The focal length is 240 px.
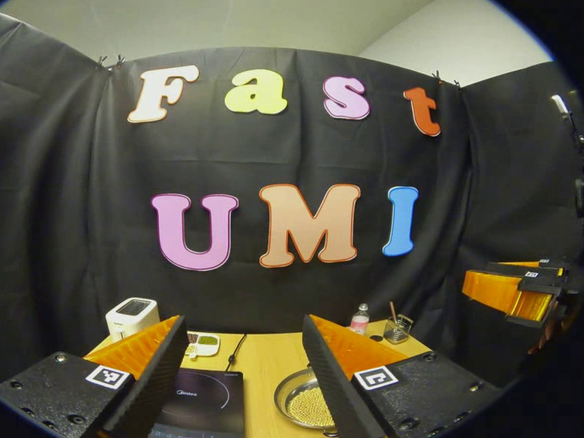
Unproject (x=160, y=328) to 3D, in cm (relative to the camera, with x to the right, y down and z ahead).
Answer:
(-7.3, 7.5, 11.1)

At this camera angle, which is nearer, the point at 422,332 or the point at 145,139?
the point at 145,139

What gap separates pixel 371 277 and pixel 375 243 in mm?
151

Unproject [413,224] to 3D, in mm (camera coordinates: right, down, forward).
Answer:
(485, 28, 864)

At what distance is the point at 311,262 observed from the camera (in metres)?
0.800

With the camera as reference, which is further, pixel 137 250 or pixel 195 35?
pixel 195 35

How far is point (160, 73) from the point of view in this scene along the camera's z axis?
0.701 m

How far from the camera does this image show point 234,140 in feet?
2.433

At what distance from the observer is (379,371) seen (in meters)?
0.072

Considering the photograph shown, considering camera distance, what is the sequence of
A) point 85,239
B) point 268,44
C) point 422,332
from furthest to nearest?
point 268,44
point 422,332
point 85,239

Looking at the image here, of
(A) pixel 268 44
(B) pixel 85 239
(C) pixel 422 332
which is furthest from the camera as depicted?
(A) pixel 268 44

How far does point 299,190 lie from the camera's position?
0.771 m

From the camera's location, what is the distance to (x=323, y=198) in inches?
30.94

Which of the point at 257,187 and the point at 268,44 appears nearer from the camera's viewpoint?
the point at 257,187

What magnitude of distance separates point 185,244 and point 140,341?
0.698 metres

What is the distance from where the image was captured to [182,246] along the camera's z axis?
2.394 ft

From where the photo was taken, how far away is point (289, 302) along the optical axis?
804mm

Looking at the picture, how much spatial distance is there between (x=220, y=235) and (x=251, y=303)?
0.968 feet

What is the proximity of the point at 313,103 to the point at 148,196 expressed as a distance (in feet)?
2.302

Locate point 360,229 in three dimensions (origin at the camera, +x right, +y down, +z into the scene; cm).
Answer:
(24.4, 4.1, 82.1)

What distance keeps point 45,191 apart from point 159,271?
54.4cm

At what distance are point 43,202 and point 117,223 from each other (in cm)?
30.7

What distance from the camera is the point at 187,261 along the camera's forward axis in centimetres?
73.5
